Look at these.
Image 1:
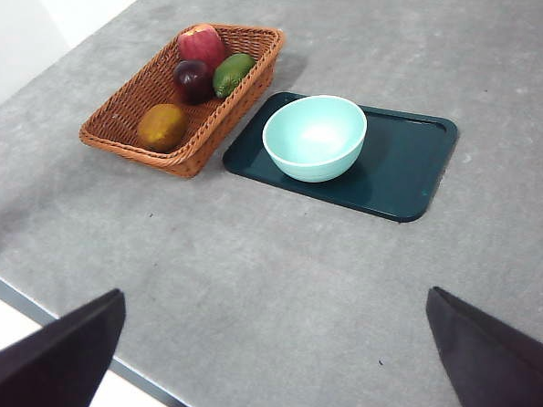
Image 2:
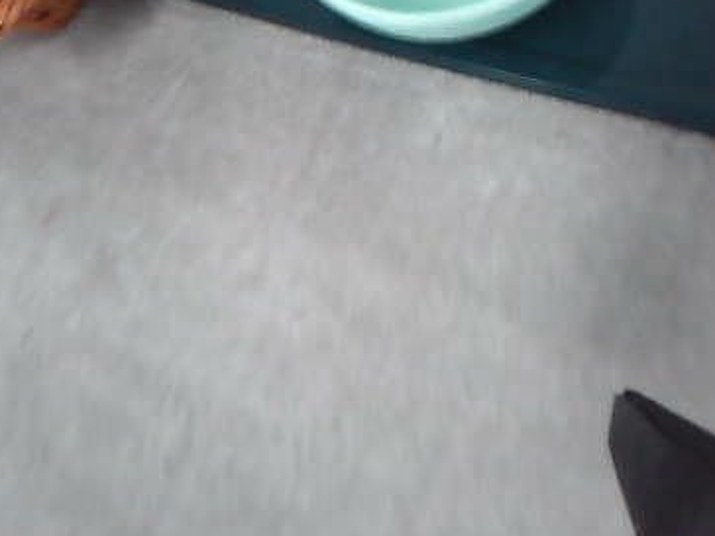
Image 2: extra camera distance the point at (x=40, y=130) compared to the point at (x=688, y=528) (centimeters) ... 25.2
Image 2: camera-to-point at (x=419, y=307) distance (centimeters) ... 31.1
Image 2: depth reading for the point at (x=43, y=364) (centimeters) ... 34.2
